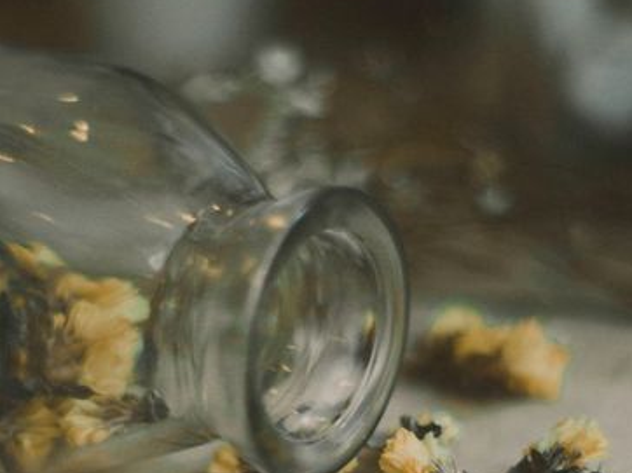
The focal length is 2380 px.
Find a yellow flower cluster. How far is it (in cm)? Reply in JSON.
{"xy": [496, 353], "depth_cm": 33.9}
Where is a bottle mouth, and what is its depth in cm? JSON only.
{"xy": [287, 330], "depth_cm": 31.6}
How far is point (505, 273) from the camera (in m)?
0.377
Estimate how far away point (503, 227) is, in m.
0.395
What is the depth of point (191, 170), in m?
0.313
